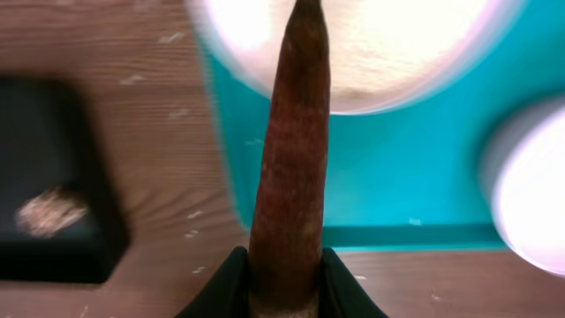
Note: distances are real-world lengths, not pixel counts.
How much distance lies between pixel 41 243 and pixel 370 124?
0.347 metres

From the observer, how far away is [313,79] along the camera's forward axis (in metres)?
0.077

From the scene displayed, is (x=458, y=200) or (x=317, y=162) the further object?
(x=458, y=200)

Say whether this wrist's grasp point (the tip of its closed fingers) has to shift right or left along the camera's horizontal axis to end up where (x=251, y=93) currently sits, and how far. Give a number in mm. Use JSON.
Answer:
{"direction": "left", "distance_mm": 23}

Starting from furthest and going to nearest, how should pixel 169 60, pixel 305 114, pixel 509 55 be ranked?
pixel 169 60 > pixel 509 55 > pixel 305 114

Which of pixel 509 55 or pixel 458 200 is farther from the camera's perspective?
pixel 458 200

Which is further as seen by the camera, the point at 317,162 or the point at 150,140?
the point at 150,140

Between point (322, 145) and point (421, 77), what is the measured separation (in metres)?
0.142

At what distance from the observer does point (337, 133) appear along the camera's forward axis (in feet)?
0.704

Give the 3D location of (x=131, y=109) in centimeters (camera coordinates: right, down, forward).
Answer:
(-12.3, -4.1, 23.1)

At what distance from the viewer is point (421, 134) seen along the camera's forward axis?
207mm

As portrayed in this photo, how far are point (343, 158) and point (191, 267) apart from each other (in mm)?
187

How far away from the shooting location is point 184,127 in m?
0.231

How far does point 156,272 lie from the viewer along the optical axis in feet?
0.965

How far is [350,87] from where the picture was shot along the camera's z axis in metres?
0.196

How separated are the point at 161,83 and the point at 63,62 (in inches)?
3.25

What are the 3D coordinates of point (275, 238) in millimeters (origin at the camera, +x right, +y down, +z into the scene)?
(-2, 21, 76)

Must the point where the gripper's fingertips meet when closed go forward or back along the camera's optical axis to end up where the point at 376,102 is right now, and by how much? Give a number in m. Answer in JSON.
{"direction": "forward", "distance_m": 0.101}

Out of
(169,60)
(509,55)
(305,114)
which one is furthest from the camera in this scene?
(169,60)

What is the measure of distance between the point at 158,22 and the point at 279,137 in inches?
7.11

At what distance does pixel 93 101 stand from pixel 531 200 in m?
0.344

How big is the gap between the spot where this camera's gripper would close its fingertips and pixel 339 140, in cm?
13.7

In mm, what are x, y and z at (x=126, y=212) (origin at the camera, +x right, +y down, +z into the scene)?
(-148, 50, 270)

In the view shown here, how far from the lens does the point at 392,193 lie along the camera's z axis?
22.7cm

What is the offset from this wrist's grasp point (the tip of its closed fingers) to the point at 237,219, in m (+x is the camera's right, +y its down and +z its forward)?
(-0.040, 0.020, 0.162)

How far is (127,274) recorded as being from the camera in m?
0.300

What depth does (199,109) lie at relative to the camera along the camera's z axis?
22.4 centimetres
